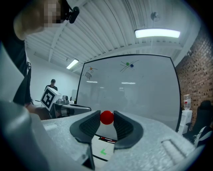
(1) For this image, determine the depth of the red magnet at pixel [107, 118]. Report lengths in mm. Answer in a sentence.
Solution: From the viewpoint of this photo, the red magnet at pixel [107, 118] is 101 millimeters away.
(2) For this image, determine the depth of the spot at pixel [60, 89]. Report lengths in mm. Answer in a sentence.
Solution: From the viewpoint of this photo, the spot at pixel [60, 89] is 2596 millimeters away.
(3) For this image, determine the depth of the spot at pixel [75, 51]. Report lengths in mm. Answer in a sentence.
Solution: From the viewpoint of this photo, the spot at pixel [75, 51] is 1717 millimeters away.
(4) For this image, determine the depth of the spot at pixel [126, 110]. Report lengths in mm. Answer in a sentence.
Solution: From the viewpoint of this photo, the spot at pixel [126, 110] is 373 millimeters away.
(5) For this image, determine the depth of the spot at pixel [74, 65]. Report lengths in mm. Answer in a sentence.
Solution: From the viewpoint of this photo, the spot at pixel [74, 65] is 2847 millimeters away.
(6) For this image, determine the depth of the spot at pixel [126, 102]. Report lengths in mm. Answer in a sentence.
Solution: From the viewpoint of this photo, the spot at pixel [126, 102] is 390 millimeters away.
(7) For the log: distance between the red magnet at pixel [107, 118] and the spot at pixel [60, 89] in mm? Answer in a sentence.
Solution: A straight line from the red magnet at pixel [107, 118] to the spot at pixel [60, 89] would be 3897 millimeters long.
(8) Which is further off, the spot at pixel [105, 76] or the spot at pixel [78, 45]? Answer in a sentence.
Solution: Ranking the spot at pixel [105, 76] and the spot at pixel [78, 45] by depth, the farther comes out as the spot at pixel [78, 45].
